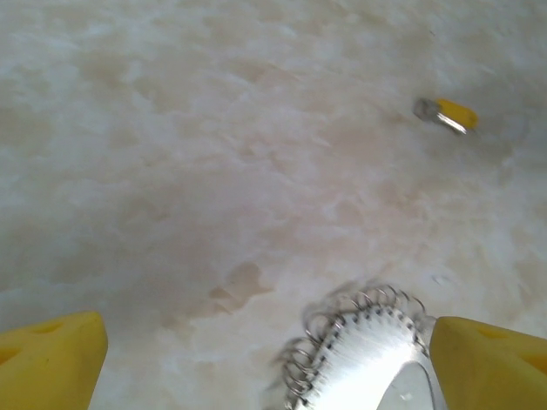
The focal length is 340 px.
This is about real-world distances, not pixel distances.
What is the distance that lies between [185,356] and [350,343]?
0.378ft

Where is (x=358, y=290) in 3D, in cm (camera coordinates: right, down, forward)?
(6.4, 6.5, 26.1)

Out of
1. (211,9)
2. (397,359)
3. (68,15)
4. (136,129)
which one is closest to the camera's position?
(397,359)

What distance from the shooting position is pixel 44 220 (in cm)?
23.5

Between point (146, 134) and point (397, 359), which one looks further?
point (146, 134)

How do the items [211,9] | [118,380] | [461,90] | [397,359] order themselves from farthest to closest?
[461,90], [211,9], [397,359], [118,380]

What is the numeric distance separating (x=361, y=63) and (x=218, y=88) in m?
0.152

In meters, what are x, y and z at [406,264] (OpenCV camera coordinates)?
(0.107, 0.048, 0.277)

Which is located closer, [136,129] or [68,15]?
[136,129]

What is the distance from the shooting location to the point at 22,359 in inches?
2.59

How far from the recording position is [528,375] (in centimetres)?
6.3

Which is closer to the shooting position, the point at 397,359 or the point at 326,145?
the point at 397,359

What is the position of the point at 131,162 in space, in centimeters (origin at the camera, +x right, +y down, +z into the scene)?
(-11.1, -3.3, 26.3)

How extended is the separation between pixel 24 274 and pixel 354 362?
231mm

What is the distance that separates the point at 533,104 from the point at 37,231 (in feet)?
1.605

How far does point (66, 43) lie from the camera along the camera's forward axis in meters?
0.291

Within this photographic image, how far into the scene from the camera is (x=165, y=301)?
0.231 metres

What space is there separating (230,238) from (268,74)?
0.163 meters

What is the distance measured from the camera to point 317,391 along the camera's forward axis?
0.749 ft

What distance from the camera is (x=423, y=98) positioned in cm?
34.8

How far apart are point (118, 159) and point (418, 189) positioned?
0.253 metres

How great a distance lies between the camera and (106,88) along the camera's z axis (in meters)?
0.283

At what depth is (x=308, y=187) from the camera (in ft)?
0.936
